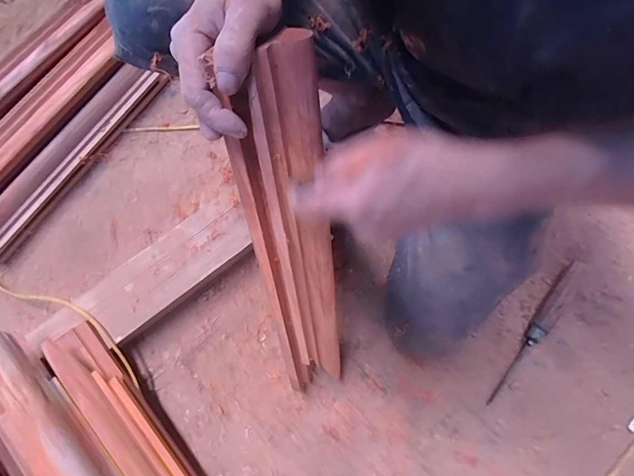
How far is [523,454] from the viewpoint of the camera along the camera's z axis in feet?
2.220

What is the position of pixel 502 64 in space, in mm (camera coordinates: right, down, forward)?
(141, -134, 302)

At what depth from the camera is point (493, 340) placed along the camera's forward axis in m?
0.706

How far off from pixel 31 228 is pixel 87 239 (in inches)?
3.90

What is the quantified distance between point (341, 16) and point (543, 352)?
631mm

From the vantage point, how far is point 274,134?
0.311m

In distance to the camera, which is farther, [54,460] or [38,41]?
[38,41]

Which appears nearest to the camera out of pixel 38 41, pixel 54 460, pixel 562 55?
pixel 562 55

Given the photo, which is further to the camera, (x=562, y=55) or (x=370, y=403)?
(x=370, y=403)

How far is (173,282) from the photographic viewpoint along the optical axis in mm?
627

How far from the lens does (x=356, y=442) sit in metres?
0.657

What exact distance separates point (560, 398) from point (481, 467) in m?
0.170

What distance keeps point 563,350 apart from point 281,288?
1.763ft

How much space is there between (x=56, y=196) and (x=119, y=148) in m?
0.141

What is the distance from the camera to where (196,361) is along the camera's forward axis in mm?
667

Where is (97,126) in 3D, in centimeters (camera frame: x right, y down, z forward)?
(-40.4, -20.5, 67.6)

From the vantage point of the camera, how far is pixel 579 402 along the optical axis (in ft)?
2.265

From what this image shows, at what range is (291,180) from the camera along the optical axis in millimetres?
343

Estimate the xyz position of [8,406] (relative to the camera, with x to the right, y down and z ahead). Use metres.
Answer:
(-0.388, 0.210, 0.483)

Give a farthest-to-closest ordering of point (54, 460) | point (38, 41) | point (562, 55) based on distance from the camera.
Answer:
point (38, 41)
point (54, 460)
point (562, 55)

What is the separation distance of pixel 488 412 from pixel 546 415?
9.1 centimetres

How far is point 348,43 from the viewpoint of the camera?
16.74 inches

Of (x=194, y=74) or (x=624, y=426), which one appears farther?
(x=624, y=426)
